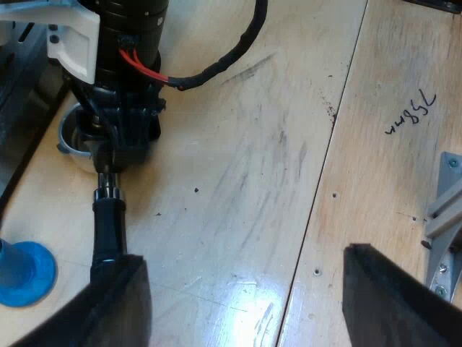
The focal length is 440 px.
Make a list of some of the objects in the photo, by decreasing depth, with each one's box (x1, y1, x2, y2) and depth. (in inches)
- black metal part: [0, 22, 69, 213]; 14.2 in
- grey metal bracket: [425, 153, 462, 302]; 13.5 in
- blue plastic tamper: [0, 239, 56, 307]; 12.7 in
- black metal part: [65, 0, 168, 172]; 11.3 in

